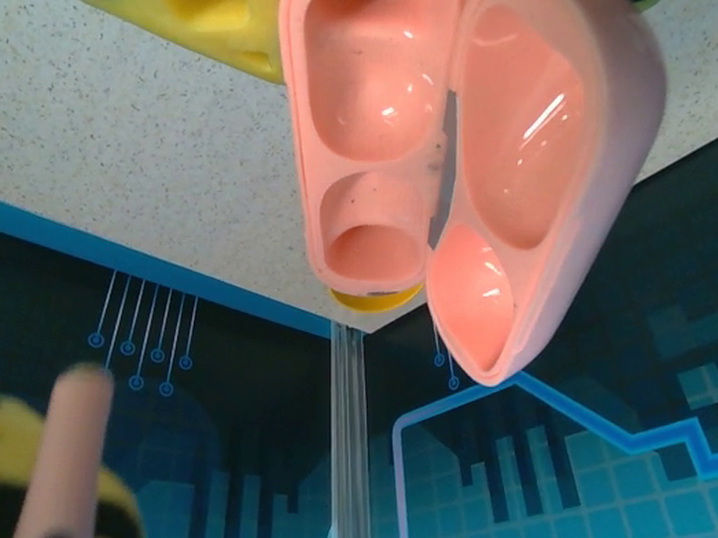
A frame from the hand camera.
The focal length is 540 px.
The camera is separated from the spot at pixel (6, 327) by 576 mm.
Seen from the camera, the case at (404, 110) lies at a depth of 68 mm.
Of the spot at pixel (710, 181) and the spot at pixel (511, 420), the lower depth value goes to the spot at pixel (710, 181).
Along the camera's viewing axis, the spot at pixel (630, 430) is 503 mm out.
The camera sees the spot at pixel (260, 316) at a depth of 803 mm.
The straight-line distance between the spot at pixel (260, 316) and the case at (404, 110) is 755 mm.
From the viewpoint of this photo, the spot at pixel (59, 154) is 506 mm away.
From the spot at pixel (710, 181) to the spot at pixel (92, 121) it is 588 mm.
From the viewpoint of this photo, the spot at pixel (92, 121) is 475 mm away.
